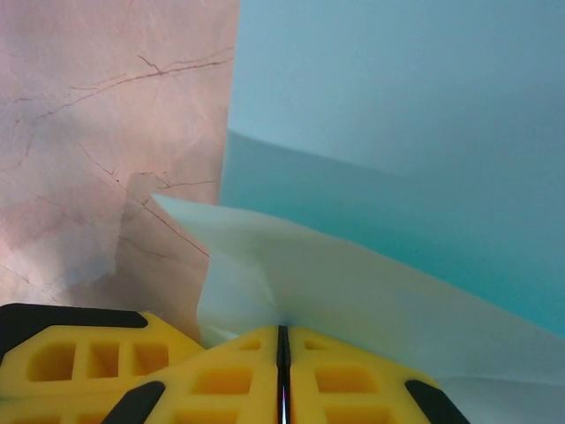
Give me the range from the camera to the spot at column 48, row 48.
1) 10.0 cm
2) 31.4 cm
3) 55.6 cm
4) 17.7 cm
1)
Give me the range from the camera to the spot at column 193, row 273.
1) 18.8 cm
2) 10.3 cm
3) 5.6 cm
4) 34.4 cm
2)
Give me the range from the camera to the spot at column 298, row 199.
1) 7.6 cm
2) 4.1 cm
1)
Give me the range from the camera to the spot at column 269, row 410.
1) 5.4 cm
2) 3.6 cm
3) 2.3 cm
1)
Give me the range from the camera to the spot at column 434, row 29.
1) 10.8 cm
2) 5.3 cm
2)
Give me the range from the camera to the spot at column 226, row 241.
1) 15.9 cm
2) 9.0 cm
2)
